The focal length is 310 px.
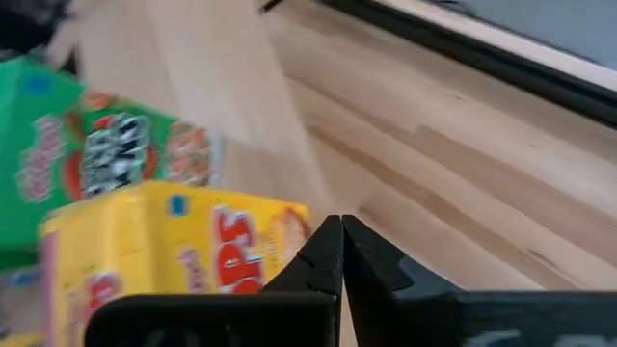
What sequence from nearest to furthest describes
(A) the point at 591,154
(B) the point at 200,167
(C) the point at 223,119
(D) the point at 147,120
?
(D) the point at 147,120 → (B) the point at 200,167 → (C) the point at 223,119 → (A) the point at 591,154

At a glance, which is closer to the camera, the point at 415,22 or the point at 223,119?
the point at 223,119

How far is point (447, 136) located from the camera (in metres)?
0.31

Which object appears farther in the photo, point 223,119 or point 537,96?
point 537,96

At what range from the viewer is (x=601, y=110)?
0.25 meters

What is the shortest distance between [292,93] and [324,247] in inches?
13.03

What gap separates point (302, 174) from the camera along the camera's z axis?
20.0 centimetres

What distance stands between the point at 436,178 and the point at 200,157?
0.22m

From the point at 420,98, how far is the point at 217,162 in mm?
216

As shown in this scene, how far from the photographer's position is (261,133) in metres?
0.22

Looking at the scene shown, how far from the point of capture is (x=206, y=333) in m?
0.04

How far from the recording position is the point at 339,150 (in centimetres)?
35.4

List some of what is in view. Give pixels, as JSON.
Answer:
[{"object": "yellow cereal box", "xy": [174, 253]}]

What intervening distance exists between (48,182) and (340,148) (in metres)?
0.27

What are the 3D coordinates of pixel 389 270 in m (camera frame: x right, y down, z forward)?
(0.016, 0.020, 0.066)

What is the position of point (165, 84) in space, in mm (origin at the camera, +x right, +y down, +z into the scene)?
(-126, -76, 262)

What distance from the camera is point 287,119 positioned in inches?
8.28

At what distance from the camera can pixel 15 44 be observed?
67.0cm
